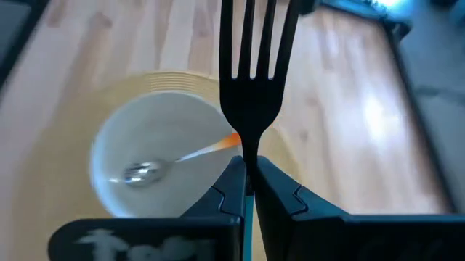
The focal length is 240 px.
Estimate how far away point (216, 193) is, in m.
0.07
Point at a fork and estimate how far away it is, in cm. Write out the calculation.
Position in the image: (251, 96)
Endpoints: (219, 90), (282, 93)
Apparent size = sqrt((282 - 219)**2 + (93 - 90)**2) = 63 px
True size ~ 2.6 cm
Depth = focal length * true size / apparent size = 240 * 2.6 / 63 = 9.9 cm
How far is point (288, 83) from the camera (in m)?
0.45
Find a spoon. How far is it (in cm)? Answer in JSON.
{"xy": [142, 173], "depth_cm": 30.6}
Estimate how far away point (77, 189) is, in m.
0.28
